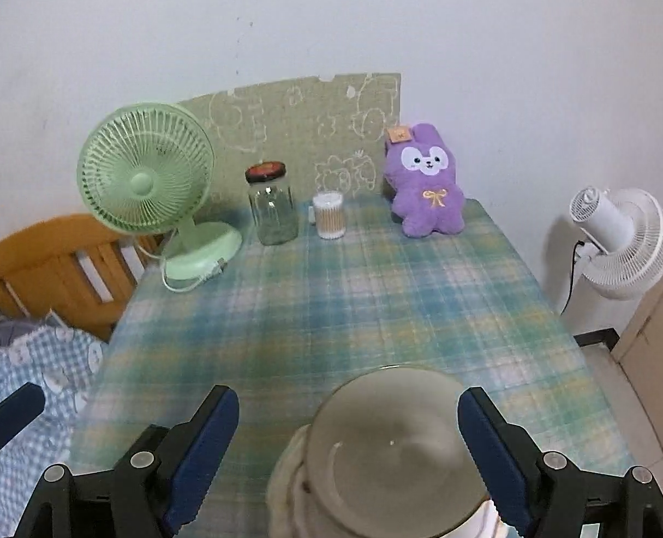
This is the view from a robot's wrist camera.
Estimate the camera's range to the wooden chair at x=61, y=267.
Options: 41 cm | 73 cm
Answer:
73 cm
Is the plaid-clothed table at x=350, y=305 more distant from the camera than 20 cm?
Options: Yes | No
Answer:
Yes
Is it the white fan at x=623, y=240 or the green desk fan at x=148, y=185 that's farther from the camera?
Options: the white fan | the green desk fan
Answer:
the white fan
